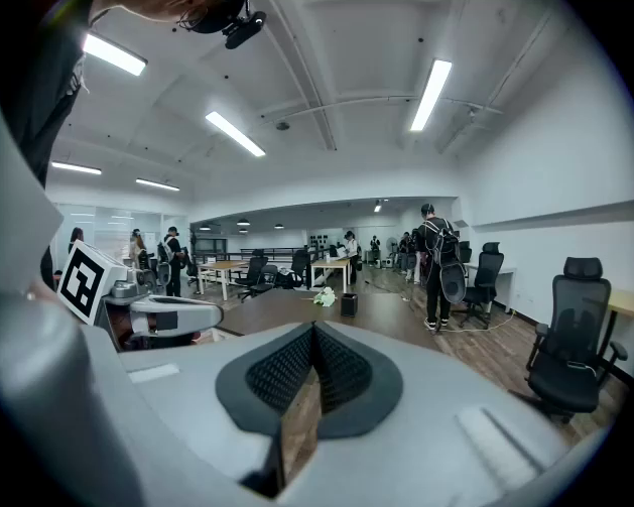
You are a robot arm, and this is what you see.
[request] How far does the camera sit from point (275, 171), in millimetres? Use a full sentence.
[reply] The z-distance from the camera to point (275, 171) is 3323 millimetres.
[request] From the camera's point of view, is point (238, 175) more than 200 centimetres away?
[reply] yep
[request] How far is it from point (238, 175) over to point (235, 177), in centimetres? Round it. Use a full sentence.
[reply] The straight-line distance between point (238, 175) and point (235, 177) is 12 centimetres.
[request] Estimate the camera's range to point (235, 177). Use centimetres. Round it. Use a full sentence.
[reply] Looking through the camera, point (235, 177) is about 362 centimetres away.
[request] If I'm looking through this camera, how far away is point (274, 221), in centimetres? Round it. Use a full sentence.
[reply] Looking through the camera, point (274, 221) is about 495 centimetres away.
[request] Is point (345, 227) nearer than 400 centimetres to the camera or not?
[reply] nope
